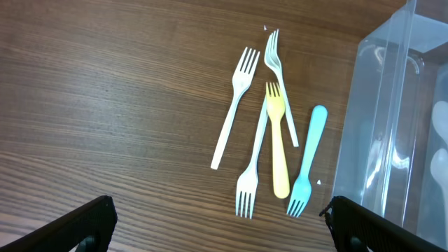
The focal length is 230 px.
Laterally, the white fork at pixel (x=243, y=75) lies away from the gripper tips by 0.027 m to the right.
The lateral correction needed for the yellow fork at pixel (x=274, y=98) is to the right.
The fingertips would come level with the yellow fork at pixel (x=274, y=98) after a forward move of 0.229 m.
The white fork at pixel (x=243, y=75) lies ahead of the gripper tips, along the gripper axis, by 0.245 m.
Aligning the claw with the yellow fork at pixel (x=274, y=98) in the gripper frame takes 0.070 m to the right and 0.032 m down.
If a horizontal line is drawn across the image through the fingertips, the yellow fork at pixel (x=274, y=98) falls above it.
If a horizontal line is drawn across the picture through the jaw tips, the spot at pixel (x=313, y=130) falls above it.
